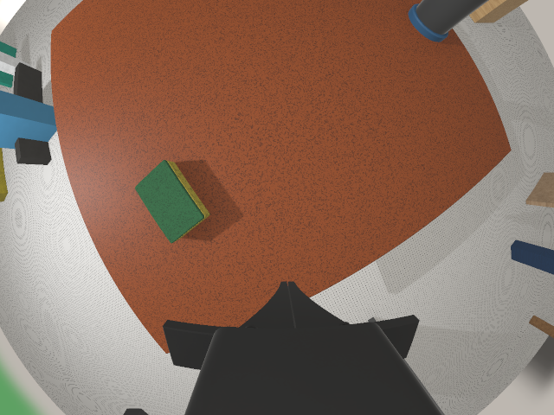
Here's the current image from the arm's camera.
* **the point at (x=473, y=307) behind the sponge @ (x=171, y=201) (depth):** 31 in
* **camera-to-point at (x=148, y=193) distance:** 10 in
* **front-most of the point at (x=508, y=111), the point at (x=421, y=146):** The point at (x=421, y=146)
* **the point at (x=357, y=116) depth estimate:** 11 in
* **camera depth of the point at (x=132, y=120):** 11 in
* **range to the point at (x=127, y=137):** 11 in
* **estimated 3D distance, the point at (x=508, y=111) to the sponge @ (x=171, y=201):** 83 in
